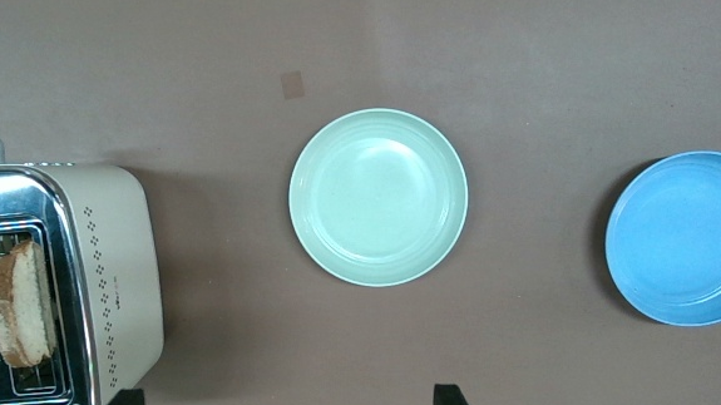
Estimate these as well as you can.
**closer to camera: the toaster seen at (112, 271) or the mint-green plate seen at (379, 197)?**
the toaster

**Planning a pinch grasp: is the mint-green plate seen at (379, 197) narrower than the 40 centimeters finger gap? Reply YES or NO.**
YES

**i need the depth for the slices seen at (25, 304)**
roughly 37.6 centimeters

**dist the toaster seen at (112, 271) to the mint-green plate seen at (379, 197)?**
roughly 29.2 centimeters

